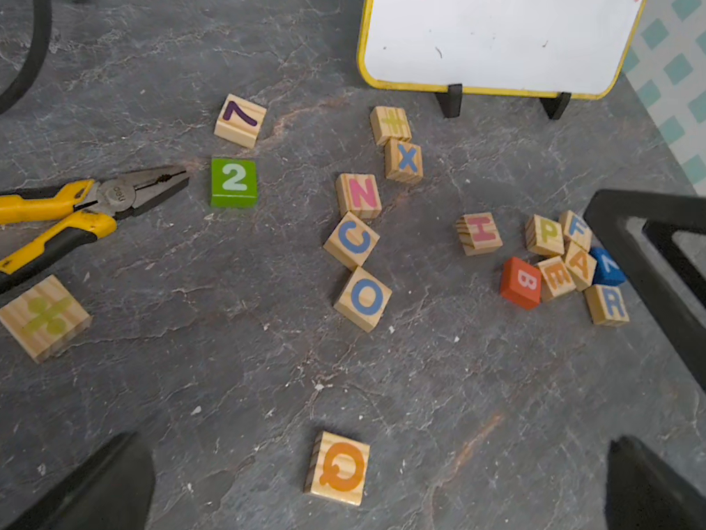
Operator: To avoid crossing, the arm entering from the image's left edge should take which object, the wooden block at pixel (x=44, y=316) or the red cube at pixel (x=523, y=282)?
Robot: The wooden block
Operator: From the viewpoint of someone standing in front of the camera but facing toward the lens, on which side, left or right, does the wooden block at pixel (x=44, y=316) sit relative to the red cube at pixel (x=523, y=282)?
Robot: Right
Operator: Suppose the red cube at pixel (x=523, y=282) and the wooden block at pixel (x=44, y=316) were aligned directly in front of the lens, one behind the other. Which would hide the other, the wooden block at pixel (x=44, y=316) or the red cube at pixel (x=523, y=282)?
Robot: The wooden block
